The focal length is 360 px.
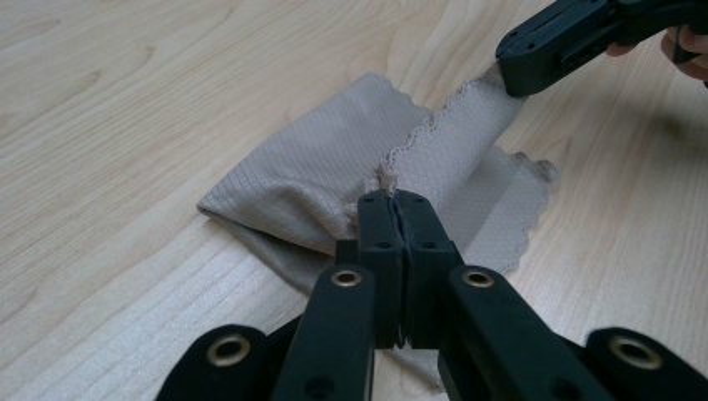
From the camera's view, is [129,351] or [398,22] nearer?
[129,351]

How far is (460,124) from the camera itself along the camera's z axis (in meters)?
0.134

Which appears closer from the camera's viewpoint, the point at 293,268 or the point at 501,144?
the point at 293,268

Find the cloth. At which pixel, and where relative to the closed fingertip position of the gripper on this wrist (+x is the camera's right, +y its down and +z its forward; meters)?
[334,179], offset (-0.019, -0.012, 0.059)

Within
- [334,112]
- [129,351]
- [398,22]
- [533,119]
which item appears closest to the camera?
[129,351]

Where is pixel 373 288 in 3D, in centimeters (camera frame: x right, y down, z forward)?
(0.4, 1.6, 6.8)

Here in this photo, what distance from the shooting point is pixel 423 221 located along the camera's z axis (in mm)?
89

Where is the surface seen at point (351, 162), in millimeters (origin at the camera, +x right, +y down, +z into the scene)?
(-1, -19, 178)

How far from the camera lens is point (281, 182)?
0.136 meters

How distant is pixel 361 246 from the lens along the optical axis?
7.9cm

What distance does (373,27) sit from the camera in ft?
0.835

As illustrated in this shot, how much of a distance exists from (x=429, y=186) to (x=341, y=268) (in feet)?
0.168

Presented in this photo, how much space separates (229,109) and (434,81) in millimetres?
126

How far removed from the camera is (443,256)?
7.7cm

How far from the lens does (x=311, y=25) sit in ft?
0.814

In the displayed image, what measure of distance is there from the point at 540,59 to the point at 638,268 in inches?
4.33

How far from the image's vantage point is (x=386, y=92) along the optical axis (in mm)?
211

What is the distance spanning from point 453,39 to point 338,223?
0.206 meters
